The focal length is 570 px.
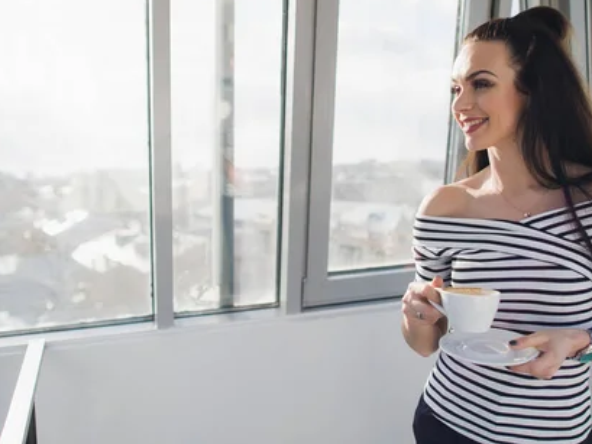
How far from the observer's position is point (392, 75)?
6.41 feet

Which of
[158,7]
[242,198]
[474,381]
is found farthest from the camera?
[242,198]

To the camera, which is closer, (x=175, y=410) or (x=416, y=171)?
(x=175, y=410)

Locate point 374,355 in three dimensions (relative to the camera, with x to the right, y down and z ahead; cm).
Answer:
(26, 45, 192)

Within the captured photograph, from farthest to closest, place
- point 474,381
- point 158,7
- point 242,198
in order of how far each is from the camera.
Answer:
point 242,198 > point 158,7 > point 474,381

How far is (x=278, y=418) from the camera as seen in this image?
5.99ft

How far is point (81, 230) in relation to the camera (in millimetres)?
1687

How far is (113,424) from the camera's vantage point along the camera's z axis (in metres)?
1.64

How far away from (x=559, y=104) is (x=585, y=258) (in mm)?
270

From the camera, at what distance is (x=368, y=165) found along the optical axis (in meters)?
2.00

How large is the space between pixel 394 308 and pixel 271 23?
3.41 feet

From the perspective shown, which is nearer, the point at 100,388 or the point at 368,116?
the point at 100,388

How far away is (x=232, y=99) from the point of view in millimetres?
1793

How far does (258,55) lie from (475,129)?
96 centimetres

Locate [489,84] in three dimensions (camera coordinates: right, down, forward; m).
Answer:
(0.35, -0.25, 1.02)

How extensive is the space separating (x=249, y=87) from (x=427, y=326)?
1020 millimetres

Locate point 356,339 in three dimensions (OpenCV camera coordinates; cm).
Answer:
(20, 39, 189)

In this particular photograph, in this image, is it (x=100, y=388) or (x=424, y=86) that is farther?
(x=424, y=86)

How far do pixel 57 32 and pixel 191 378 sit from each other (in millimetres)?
1077

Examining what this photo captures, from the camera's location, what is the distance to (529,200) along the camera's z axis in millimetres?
1041

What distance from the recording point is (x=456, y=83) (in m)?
1.09

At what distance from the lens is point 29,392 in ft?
2.79

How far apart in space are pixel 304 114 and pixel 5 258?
3.24ft
